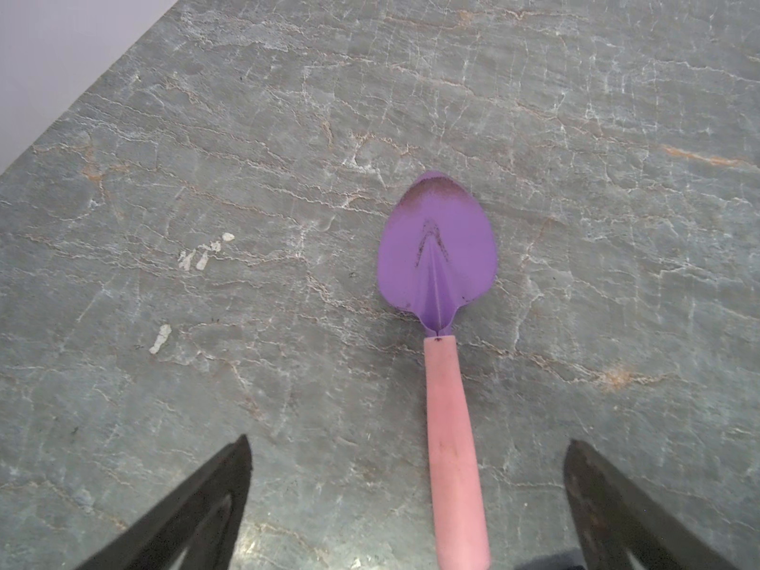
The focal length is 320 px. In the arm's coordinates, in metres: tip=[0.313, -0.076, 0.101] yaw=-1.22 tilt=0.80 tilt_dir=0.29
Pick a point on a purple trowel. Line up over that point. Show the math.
Purple trowel: pixel (438, 248)
Where the gripper would land: (386, 431)
Offset right in the picture ≈ 0.028 m
Offset up in the picture ≈ 0.092 m
Picture right, in the arm's axes = (cos(yaw), sin(yaw)) = (cos(-1.22), sin(-1.22)) = (0.344, -0.939)
Picture up, in the arm's axes = (-sin(yaw), cos(yaw)) = (0.939, 0.344)
Move = offset right * picture right + offset up * picture up = 0.028 * (0.344, -0.939) + 0.092 * (0.939, 0.344) = (0.096, 0.005) m
New position = tip + move = (0.313, -0.076) + (0.096, 0.005) = (0.409, -0.071) m
Distance to move = sqrt(0.096^2 + 0.005^2) = 0.096 m
Already lined up (within 0.02 m)? 0.096 >= 0.02, so no
